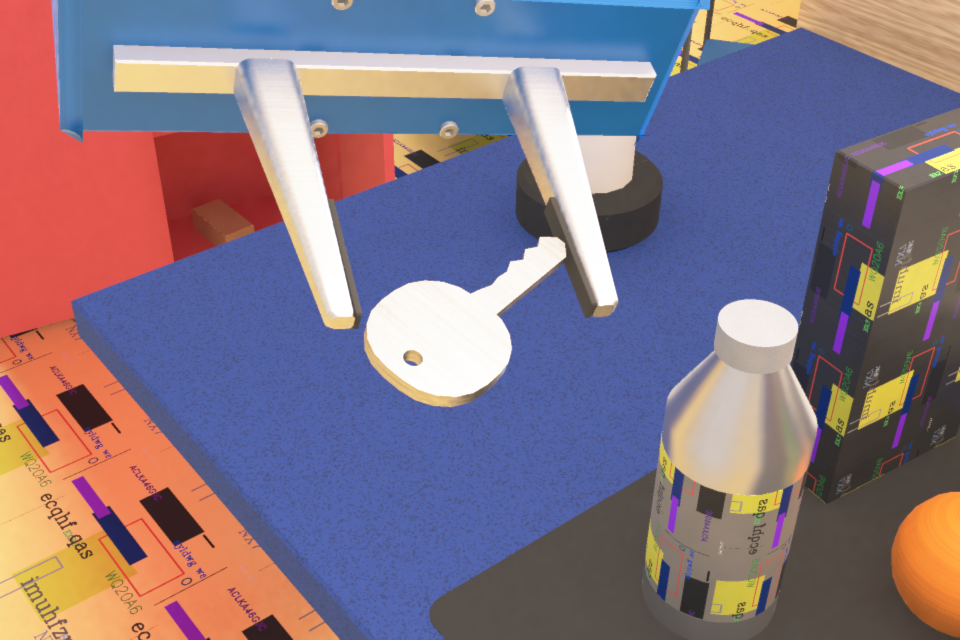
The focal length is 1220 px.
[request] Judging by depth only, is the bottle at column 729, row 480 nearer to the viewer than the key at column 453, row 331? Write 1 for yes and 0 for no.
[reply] 0
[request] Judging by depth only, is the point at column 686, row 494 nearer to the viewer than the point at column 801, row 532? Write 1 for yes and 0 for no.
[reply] 1
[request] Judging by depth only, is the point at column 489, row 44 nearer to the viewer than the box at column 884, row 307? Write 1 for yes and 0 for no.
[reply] 1
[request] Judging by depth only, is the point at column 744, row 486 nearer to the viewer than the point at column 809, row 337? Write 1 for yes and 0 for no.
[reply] 1
